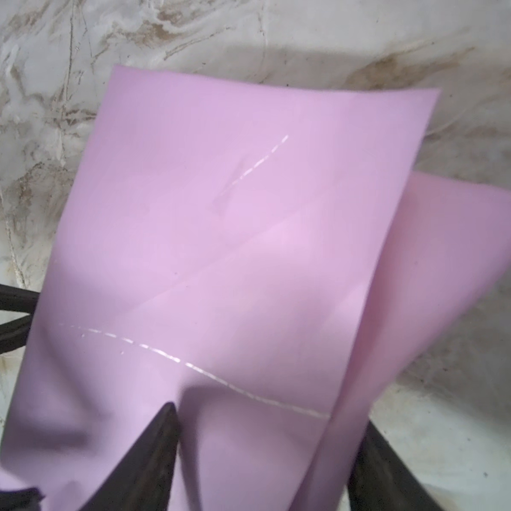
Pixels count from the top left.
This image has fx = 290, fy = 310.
| jaws-to-paper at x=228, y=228 translation | Left by 0.3 inches / up by 2.1 inches / forward by 0.7 inches. |
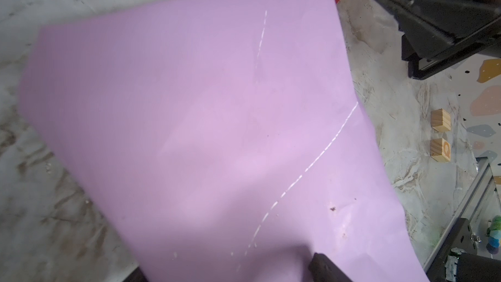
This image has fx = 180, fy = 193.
| jaws-to-pink paper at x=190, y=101 translation | Left by 0.7 inches / up by 2.9 inches / forward by 0.8 inches. |
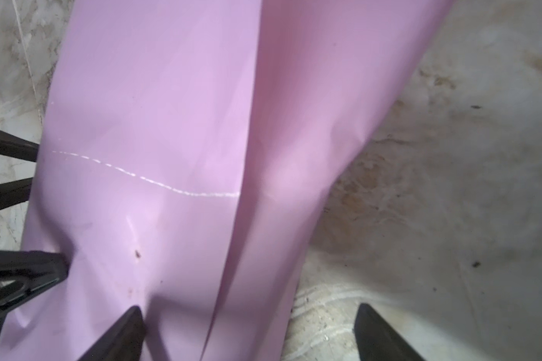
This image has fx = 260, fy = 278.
| jaws-to-paper at x=157, y=111 translation | Left by 1.1 inches / up by 2.6 inches / forward by 0.7 inches. |
